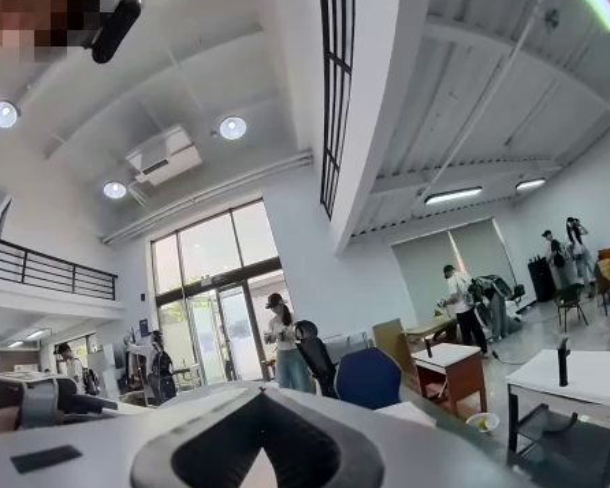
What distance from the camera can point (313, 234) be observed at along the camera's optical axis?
439.6 centimetres

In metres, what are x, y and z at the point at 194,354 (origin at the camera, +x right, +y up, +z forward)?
(-2.404, -2.414, 3.709)

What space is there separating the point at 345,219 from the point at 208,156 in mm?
3904

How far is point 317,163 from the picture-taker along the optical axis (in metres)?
4.51

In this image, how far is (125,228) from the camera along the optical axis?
4.14m

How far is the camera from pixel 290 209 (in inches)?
182.94

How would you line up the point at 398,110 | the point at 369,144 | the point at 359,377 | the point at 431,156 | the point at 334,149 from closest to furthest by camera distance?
the point at 359,377
the point at 398,110
the point at 369,144
the point at 431,156
the point at 334,149

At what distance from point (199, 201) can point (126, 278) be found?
2785mm

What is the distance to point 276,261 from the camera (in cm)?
450.4

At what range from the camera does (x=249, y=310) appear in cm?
414.2

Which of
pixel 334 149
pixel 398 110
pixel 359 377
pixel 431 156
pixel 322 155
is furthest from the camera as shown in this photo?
pixel 322 155

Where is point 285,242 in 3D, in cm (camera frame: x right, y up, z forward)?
(-41.2, 3.3, 437.8)

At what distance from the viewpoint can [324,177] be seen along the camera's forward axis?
386.0 centimetres

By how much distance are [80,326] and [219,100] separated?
694.2 cm

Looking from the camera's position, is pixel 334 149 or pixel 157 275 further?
pixel 157 275

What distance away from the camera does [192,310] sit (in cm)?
412.8

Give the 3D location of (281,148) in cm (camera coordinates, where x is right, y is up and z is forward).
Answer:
(-52.2, 233.3, 492.6)

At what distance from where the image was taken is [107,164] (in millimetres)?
3621

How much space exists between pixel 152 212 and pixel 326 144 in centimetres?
423.0

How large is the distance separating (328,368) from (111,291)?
570.0 cm

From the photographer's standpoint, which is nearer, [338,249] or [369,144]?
[369,144]

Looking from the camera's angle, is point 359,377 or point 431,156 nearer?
point 359,377

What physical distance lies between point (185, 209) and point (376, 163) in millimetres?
4551
